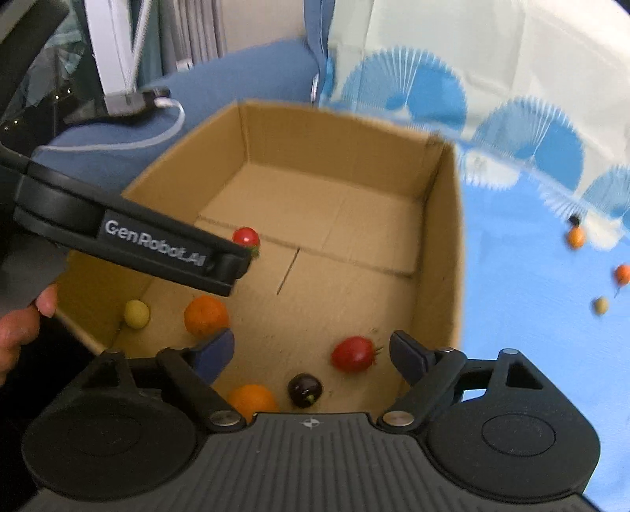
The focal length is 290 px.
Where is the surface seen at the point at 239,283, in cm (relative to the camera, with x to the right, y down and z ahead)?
(-7.2, 1.9, 29.1)

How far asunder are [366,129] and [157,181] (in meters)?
0.24

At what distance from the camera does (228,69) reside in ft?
1.29

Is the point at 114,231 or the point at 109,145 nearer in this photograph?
the point at 114,231

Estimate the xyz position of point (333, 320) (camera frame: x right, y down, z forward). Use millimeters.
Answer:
(20, 51, 268)

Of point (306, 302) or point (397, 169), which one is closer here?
point (306, 302)

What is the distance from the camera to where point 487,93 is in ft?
1.42

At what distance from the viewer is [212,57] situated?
777mm

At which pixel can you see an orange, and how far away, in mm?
[206,315], 230 mm

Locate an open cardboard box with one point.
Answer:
(437, 244)

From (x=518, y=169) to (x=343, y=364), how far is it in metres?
0.55

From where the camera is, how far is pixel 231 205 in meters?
0.36

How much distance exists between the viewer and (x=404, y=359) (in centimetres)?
11.3

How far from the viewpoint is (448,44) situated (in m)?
0.41

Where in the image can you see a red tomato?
[246, 236]

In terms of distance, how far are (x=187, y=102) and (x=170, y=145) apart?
0.255 ft

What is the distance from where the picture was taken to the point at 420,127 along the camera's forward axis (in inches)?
21.55

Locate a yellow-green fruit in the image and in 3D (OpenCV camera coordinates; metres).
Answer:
(137, 313), at (-0.164, 0.046, 0.239)

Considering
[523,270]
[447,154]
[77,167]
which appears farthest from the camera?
[523,270]

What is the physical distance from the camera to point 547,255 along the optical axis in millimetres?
353

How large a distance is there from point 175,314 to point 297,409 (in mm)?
146

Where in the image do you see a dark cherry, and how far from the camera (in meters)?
(304, 390), 0.205 meters
